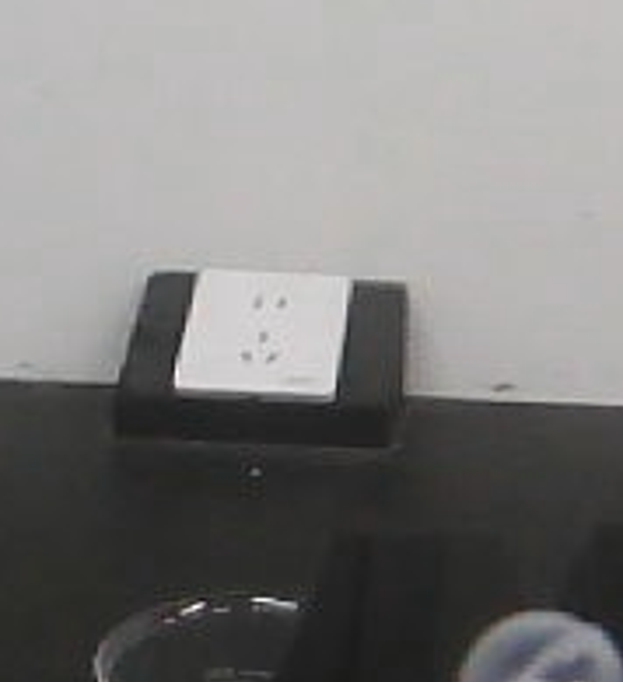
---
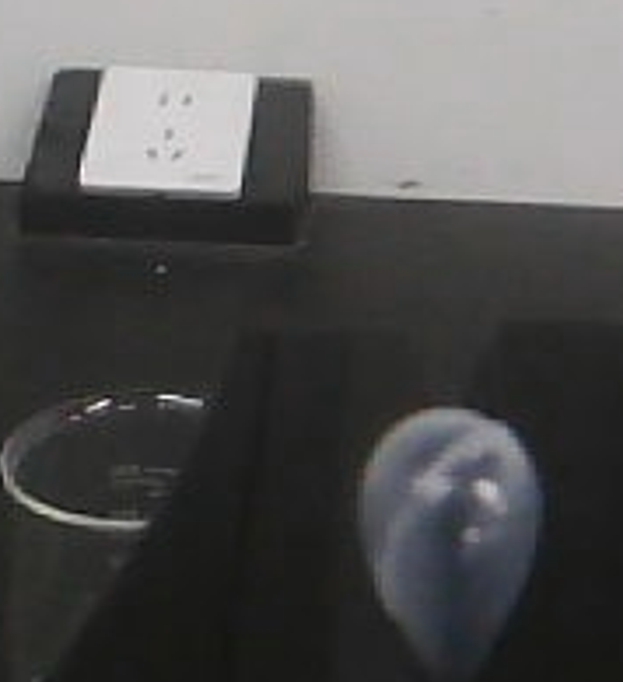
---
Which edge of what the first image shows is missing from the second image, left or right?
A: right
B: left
B: left
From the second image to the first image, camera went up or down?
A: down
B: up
B: up
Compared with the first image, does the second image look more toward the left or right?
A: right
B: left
A: right
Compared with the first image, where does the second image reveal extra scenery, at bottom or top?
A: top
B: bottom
B: bottom
